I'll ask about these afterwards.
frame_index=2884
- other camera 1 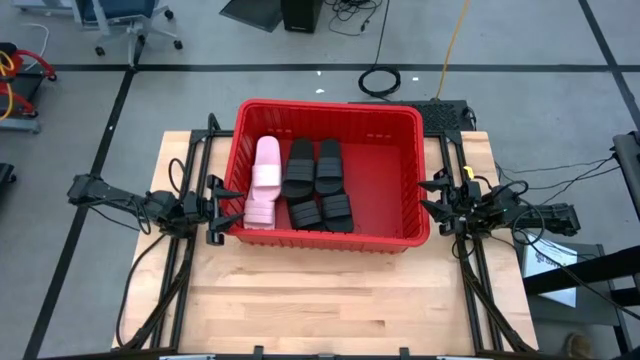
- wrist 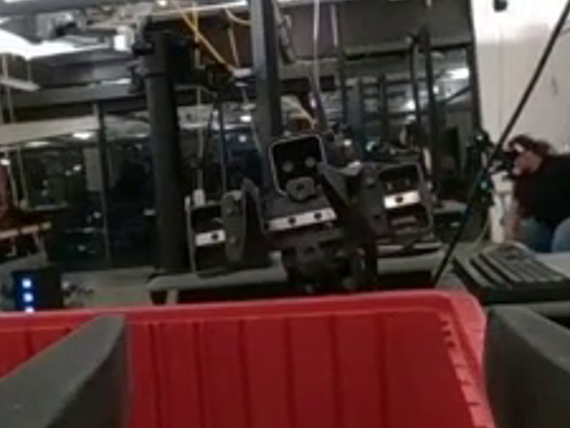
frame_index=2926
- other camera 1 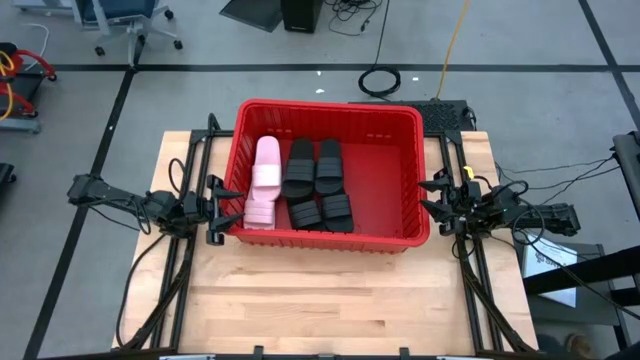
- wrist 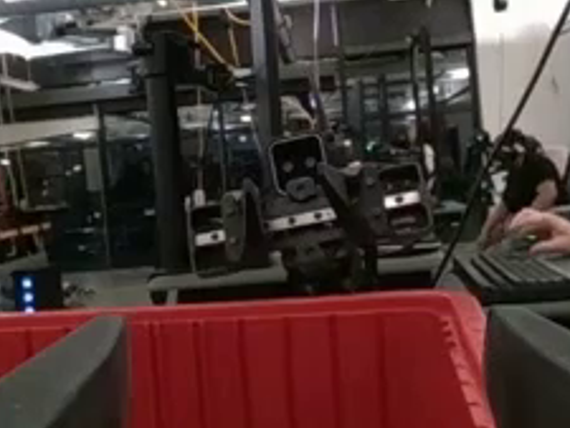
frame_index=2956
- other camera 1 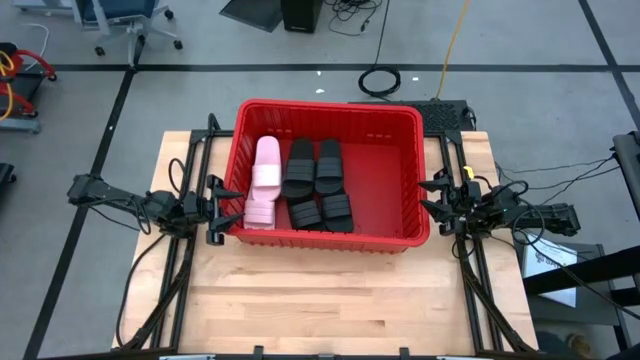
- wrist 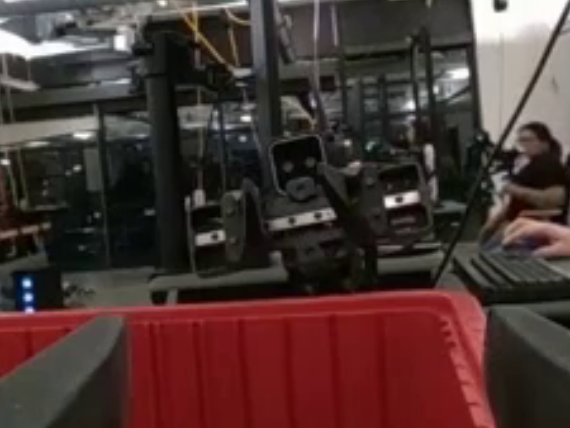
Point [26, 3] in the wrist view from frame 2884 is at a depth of 6.06 m.
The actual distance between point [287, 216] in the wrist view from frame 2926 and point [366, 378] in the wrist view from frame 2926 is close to 0.16 m.
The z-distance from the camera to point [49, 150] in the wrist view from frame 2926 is 6.43 m.
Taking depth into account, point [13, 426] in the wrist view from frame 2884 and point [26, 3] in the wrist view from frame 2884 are 6.50 m apart.
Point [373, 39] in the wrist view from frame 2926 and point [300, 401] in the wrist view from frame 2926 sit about 5.78 m from each other.
